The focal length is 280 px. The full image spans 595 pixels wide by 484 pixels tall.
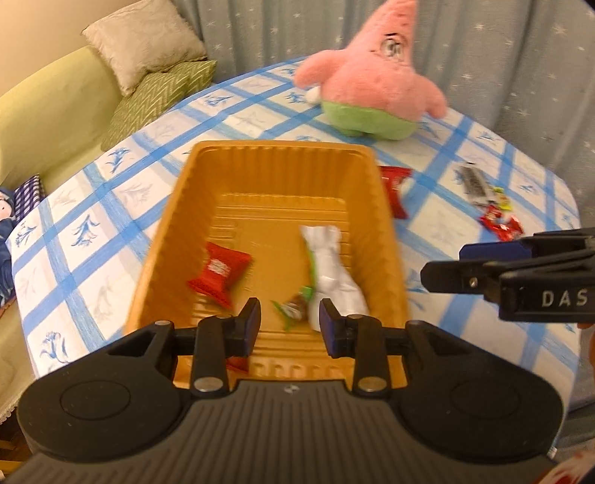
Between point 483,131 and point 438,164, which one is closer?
point 438,164

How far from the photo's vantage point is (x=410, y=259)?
0.963 ft

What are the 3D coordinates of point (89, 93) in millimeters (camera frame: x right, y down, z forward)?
(-851, -604, 782)

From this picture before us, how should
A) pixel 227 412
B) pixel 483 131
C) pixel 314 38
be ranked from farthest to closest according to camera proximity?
1. pixel 314 38
2. pixel 483 131
3. pixel 227 412

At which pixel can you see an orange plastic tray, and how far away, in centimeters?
(278, 156), 31.0 centimeters

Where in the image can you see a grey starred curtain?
(504, 55)

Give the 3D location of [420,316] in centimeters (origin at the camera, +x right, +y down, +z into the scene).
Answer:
(12.5, 7.5, 25.6)

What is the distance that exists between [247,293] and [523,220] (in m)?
0.42

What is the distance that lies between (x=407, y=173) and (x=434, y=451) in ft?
1.07

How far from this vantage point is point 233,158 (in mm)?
311

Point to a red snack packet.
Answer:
(220, 274)

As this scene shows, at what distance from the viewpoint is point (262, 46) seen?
78.5cm

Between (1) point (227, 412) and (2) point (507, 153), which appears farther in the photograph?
(2) point (507, 153)

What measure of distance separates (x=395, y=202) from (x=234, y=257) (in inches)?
7.56

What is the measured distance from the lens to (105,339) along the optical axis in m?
0.23

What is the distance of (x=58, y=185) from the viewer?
0.81 metres

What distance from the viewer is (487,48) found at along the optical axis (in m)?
0.36

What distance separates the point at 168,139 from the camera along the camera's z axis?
41.8cm

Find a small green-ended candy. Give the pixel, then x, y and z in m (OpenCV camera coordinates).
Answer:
(293,308), at (-0.004, 0.059, 0.242)

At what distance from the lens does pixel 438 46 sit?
0.50 meters

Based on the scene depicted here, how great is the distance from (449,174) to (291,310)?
1.070 feet
